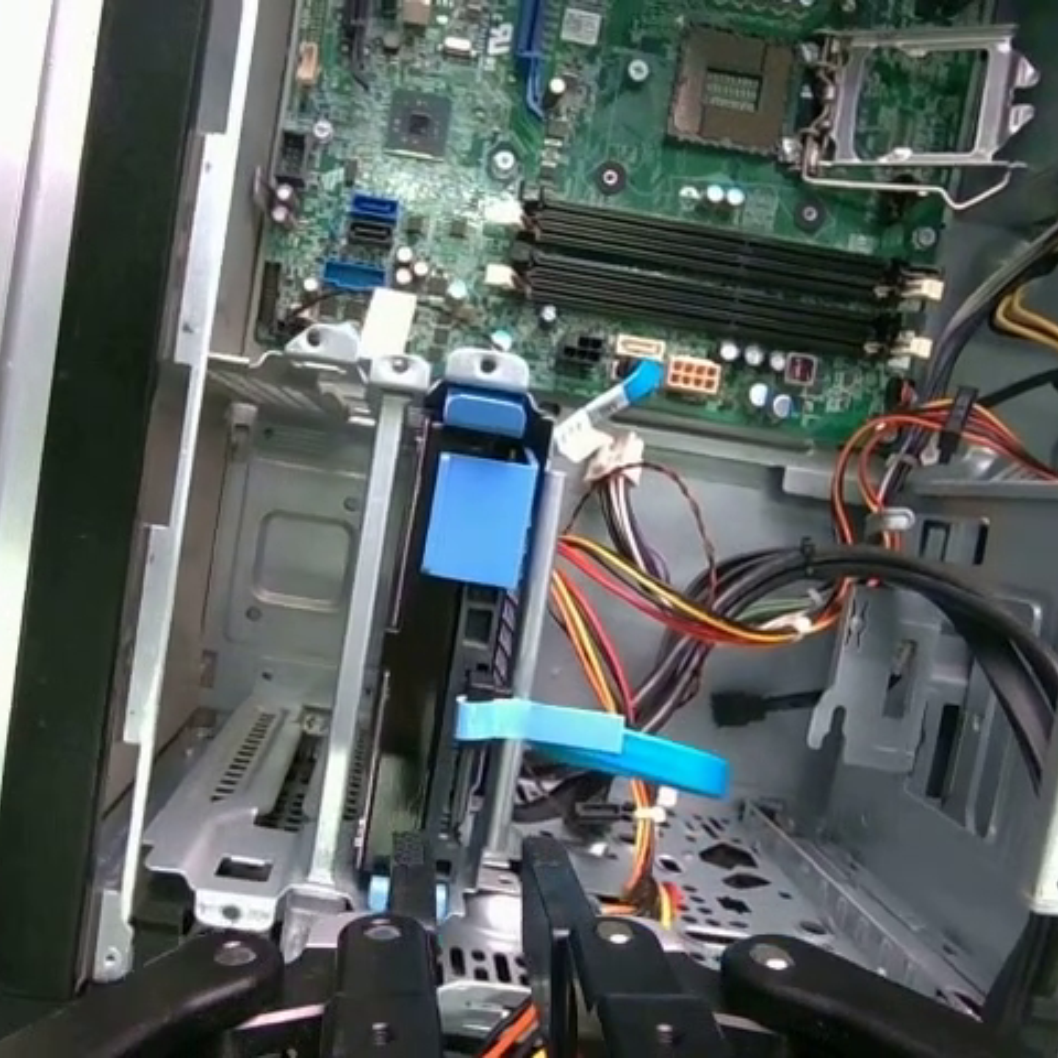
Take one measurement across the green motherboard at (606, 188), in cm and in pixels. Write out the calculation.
Physical size ~ 24.5 cm
Opposite edges: (277, 146), (940, 231)
Apparent size = sqrt((940 - 277)**2 + (231 - 146)**2) = 668 px
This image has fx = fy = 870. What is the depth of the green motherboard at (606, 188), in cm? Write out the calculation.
Distance = focal length * physical size / apparent size = 870 * 24.5 / 668 = 31.9 cm
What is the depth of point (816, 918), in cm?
26.3
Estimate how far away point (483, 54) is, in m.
0.32
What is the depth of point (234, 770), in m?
0.26
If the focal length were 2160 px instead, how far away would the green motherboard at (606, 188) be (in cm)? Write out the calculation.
Distance = focal length * physical size / apparent size = 2160 * 24.5 / 668 = 79.2 cm
